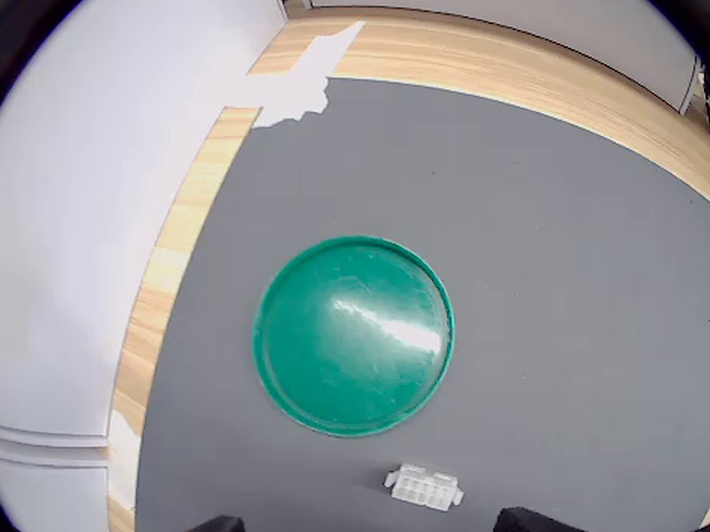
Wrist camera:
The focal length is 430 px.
- the green lid seen at <352, 335> camera distance: 18 cm.
- the white terminal seen at <423, 489> camera distance: 14 cm.
- range to point <470, 392>: 16 cm.
- point <422, 393> → the green lid seen at <352, 335> length: 4 cm.
- point <422, 393> z distance from camera: 17 cm.
- true distance point <340, 230> to the white terminal seen at <423, 489>: 12 cm.
- point <305, 9> depth from viewpoint: 28 cm.
- point <96, 389> z distance from camera: 18 cm.
